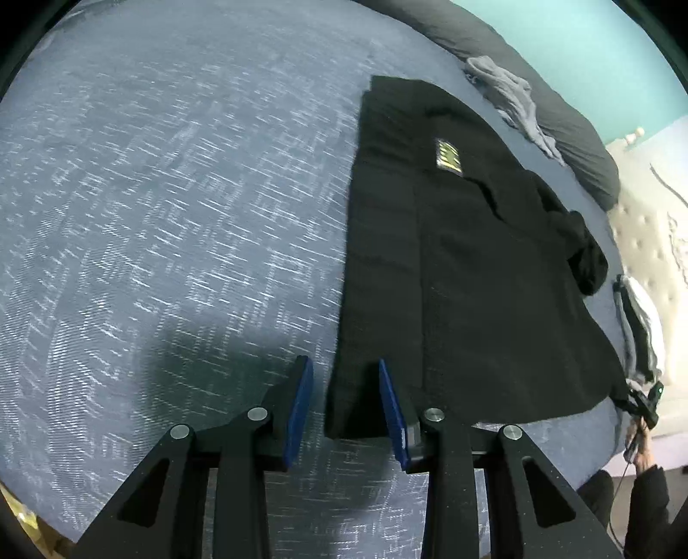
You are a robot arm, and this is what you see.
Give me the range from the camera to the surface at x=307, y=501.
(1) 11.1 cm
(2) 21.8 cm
1
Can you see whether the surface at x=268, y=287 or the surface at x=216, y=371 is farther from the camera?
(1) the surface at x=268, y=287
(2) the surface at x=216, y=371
1
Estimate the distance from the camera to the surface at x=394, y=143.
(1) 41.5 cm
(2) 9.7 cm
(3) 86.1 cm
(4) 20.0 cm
4
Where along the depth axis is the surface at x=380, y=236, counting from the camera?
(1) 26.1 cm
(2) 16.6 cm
2
